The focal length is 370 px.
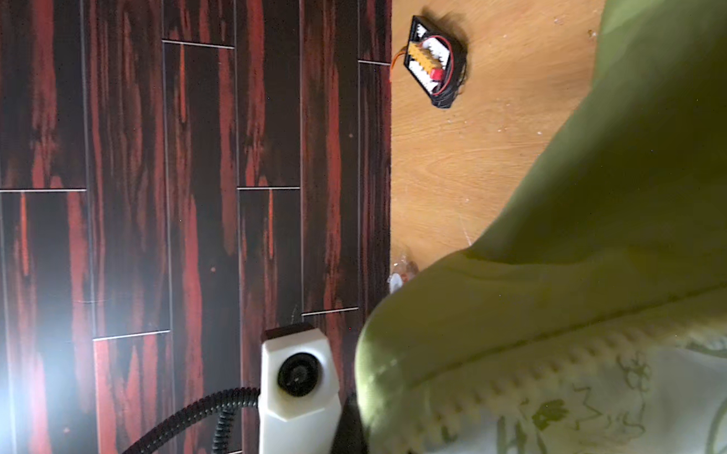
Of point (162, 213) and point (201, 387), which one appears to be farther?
point (201, 387)

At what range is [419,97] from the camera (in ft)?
1.760

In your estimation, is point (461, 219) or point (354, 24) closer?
point (461, 219)

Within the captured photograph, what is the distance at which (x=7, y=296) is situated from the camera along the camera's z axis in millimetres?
584

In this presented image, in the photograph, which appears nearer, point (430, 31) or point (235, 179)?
point (430, 31)

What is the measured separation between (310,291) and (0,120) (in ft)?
1.791

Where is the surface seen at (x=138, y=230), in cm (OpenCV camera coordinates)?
(-37.5, 0.3, 62.4)

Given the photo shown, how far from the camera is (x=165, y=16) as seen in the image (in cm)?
59.2

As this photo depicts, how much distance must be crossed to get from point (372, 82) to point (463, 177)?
361 millimetres

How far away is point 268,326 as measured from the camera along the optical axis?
28.03 inches

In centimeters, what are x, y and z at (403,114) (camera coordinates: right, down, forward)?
(6.7, -17.4, 59.4)

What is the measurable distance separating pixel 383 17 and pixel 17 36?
0.595 m

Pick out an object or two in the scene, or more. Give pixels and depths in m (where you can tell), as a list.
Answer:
- zipper teeth [541,379]
- black battery pack [437,62]: 0.446 m

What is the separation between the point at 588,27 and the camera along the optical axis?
10.41 inches

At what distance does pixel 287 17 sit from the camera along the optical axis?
2.128 feet

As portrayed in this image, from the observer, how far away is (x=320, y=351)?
19.0 centimetres

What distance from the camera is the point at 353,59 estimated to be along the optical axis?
0.694m

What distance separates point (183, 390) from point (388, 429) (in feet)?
2.379
